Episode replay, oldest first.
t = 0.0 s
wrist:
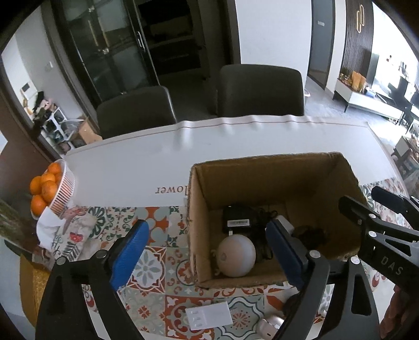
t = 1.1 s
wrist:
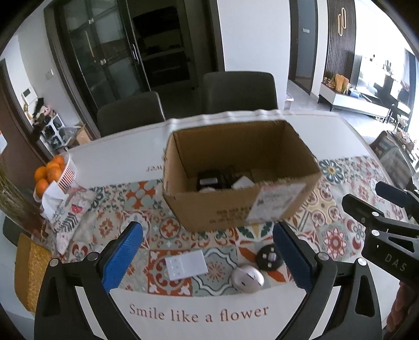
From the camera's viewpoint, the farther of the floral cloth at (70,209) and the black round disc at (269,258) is the floral cloth.
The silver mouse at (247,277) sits 23.1 centimeters from the camera.
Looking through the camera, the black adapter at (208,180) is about 35.0 centimeters away.
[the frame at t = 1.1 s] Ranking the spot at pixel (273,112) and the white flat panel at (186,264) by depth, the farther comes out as the spot at pixel (273,112).
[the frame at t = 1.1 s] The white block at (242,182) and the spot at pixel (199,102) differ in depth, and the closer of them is the white block at (242,182).
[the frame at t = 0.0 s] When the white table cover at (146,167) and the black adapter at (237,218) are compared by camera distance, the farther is the white table cover.
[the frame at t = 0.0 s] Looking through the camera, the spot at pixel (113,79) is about 112.1 centimeters away.
